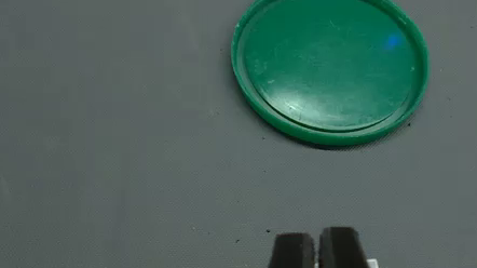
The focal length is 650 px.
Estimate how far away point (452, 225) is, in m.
0.248
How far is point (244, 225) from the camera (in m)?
0.245
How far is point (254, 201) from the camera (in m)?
0.250
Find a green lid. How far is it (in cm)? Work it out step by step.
Position in the image: (331, 61)
Endpoints: (233, 38), (426, 86)
Span in pixels = sqrt((426 - 233)**2 + (86 - 38)**2) = 199 px
True span ~ 8.5 cm
Distance from the camera = focal length * true span / span in pixels = 650 * 8.5 / 199 = 27.8 cm
